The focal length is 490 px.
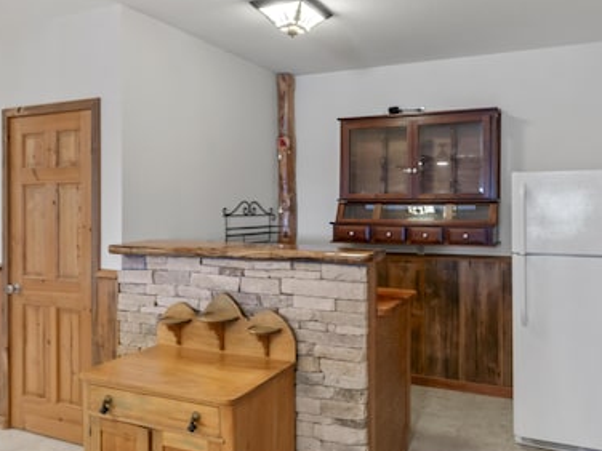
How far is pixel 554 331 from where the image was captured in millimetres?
2624

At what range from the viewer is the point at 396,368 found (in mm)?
2654

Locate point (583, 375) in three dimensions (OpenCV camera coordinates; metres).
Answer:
(1.60, 0.85, 2.55)

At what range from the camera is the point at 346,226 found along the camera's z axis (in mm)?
3905

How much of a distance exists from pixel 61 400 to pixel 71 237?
103 centimetres

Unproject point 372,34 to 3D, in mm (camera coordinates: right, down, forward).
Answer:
(504, -1323, 3326)

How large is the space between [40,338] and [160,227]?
3.46ft

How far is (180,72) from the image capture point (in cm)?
343

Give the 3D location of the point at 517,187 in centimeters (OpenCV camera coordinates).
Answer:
(128, -22, 270)

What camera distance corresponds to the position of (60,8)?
314cm

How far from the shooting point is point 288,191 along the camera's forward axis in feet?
14.6

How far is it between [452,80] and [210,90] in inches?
74.0

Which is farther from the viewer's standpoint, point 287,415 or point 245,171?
point 245,171

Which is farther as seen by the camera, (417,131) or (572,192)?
(417,131)

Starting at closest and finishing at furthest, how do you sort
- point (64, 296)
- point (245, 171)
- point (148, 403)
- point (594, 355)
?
point (148, 403)
point (594, 355)
point (64, 296)
point (245, 171)

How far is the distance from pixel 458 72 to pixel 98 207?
9.11ft

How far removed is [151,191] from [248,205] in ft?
3.49

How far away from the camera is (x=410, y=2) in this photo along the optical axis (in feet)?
9.13

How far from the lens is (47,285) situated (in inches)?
133

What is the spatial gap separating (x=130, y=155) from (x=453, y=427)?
8.77ft

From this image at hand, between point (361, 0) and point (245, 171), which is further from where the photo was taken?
point (245, 171)

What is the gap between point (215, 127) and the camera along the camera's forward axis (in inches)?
148

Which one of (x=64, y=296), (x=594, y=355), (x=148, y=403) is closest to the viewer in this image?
(x=148, y=403)
